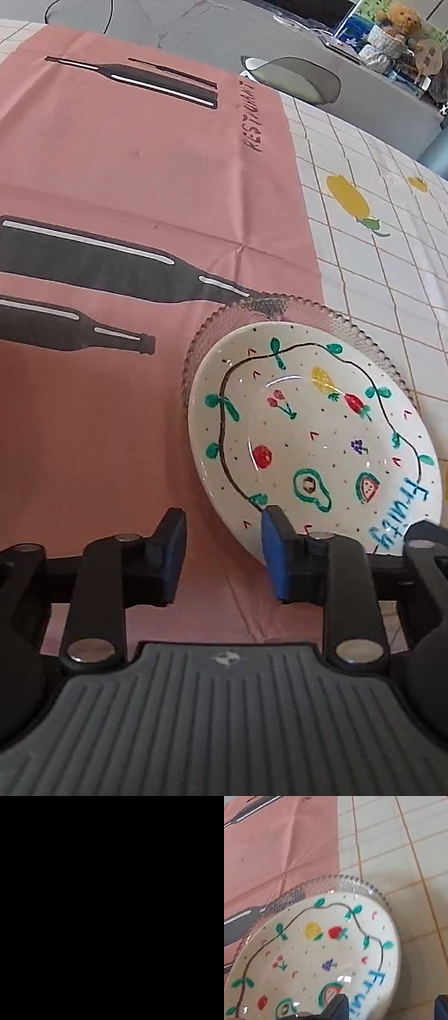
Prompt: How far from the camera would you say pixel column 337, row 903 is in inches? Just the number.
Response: 8.4

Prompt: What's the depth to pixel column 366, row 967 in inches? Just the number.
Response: 7.1

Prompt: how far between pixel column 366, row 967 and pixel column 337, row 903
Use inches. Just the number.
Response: 2.1

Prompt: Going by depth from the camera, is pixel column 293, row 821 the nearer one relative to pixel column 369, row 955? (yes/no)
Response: No.

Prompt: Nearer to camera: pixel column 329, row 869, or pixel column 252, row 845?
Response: pixel column 329, row 869

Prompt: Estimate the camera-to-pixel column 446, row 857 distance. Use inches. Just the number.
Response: 9.3

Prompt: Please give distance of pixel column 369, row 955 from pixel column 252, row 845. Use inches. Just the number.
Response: 11.3

